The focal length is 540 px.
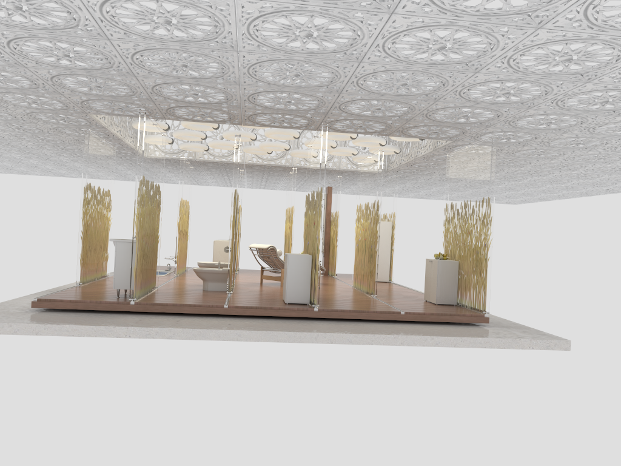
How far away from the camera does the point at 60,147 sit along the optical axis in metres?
12.6

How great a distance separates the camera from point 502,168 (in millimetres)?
12261

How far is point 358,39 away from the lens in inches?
191

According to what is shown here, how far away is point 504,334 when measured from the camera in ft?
23.6

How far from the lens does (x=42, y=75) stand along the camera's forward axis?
6.55 metres

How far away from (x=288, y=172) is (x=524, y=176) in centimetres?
622

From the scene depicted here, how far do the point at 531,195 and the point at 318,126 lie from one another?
11986 mm

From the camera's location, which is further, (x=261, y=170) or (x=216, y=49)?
(x=261, y=170)

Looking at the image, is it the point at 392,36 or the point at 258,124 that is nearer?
the point at 392,36

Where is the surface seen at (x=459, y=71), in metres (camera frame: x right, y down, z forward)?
(1.55, -1.68, 5.59)

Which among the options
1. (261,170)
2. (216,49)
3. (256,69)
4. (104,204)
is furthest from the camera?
(261,170)

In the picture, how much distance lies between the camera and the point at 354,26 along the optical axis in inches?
179

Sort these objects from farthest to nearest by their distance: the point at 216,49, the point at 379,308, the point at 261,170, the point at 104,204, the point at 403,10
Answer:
the point at 261,170 > the point at 104,204 > the point at 379,308 > the point at 216,49 > the point at 403,10

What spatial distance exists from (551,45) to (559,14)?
66 centimetres

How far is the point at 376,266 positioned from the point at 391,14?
5.73 meters

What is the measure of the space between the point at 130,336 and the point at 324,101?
3.82m

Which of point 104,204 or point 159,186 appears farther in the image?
point 104,204

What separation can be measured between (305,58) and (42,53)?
9.25ft

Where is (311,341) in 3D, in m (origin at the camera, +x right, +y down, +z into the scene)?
(0.01, 1.32, 6.55)

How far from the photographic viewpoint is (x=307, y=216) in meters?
8.93

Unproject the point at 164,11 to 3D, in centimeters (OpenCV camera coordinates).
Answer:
(-121, -183, 445)

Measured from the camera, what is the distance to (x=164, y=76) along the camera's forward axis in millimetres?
6317

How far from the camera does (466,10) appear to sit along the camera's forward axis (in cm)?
414
